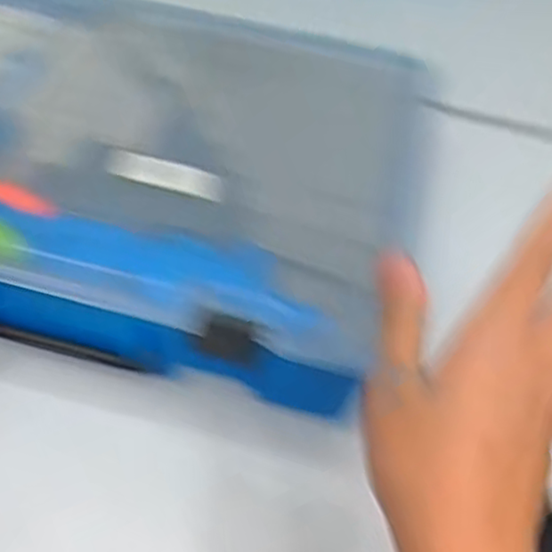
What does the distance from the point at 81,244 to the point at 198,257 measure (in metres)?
0.066

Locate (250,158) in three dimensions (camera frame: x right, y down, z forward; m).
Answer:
(-0.018, -0.069, 0.436)

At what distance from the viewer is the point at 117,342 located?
15.16 inches

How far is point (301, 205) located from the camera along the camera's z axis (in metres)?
0.425

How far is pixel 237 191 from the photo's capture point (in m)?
0.407

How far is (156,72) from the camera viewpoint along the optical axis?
0.458m

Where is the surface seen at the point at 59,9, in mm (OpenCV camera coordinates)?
(-151, -183, 487)

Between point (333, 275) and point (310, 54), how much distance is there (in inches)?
6.38

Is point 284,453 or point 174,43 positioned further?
point 174,43

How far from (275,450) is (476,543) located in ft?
0.543

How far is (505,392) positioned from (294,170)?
0.214 metres

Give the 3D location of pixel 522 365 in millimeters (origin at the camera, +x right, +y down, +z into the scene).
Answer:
(87, 34, 269)

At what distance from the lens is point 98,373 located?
0.395m

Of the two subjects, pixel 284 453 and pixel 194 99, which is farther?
pixel 194 99

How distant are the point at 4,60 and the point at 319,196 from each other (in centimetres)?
22.8

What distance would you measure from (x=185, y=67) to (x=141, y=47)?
0.109ft

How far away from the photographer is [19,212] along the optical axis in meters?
0.388

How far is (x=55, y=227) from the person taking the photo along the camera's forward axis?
0.386m

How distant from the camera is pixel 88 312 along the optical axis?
0.369 m

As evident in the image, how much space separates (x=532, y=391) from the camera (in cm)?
26.6
